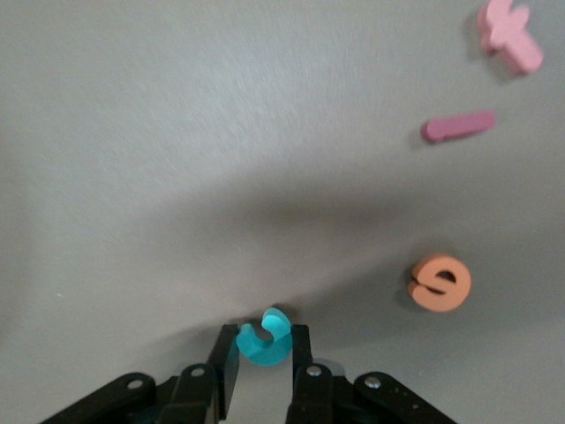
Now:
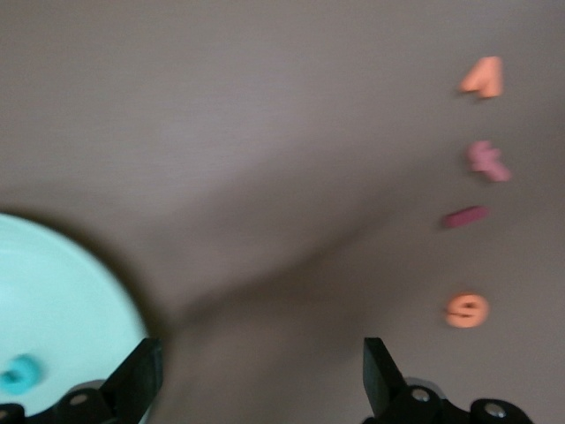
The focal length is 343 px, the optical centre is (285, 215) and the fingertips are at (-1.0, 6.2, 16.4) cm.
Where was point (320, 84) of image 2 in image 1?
out of view
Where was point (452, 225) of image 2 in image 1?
[438, 139]
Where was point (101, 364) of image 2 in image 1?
out of view
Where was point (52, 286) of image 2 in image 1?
out of view
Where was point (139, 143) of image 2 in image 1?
out of view
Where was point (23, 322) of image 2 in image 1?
out of view
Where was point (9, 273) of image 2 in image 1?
out of view
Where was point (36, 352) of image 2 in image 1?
out of view
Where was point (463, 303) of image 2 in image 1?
[438, 271]
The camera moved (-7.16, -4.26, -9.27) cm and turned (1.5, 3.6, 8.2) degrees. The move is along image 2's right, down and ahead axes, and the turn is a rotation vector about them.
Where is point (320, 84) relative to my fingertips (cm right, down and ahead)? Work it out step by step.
Same point in image 1: out of view, so can't triangulate
Depth by eye ~ 22.0 cm
Right of the camera = (x - centre x) * depth / focal length = (320 - 285) * 22.0 / 343 = 2.2 cm
Down from the camera = (y - centre y) * depth / focal length = (84 - 215) * 22.0 / 343 = -8.4 cm
Offset = (right, down, depth) - fingertips = (2.2, -8.4, 22.0) - (-1.0, 6.2, 16.4) = (3.2, -14.6, 5.6) cm
Between the fingers? no
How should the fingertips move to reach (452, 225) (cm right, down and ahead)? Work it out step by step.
Same point in image 1: (438, 139)
Lens distortion: small
With the camera's turn undone = (438, 139) rotated by (-1.5, -3.6, -8.2) degrees = (401, 131)
Shift in y = 131 - 225 = -94 px
Pixels from centre = 131 - 215 = -84 px
Depth = (focal length * move down - pixels from centre * move ahead) / shift = (343 * (-4.26) - (-84) * (-9.27)) / (-94) = (-1461.18 - 778.68) / (-94) = -2239.86 / (-94) = 23.8 cm
Right of the camera = (x - centre x) * depth / focal length = (452 - 285) * 23.8 / 343 = 11.6 cm
Down from the camera = (y - centre y) * depth / focal length = (225 - 215) * 23.8 / 343 = 0.7 cm
Offset = (right, down, depth) - fingertips = (11.6, 0.7, 23.8) - (-1.0, 6.2, 16.4) = (12.6, -5.5, 7.4) cm
Between the fingers? no
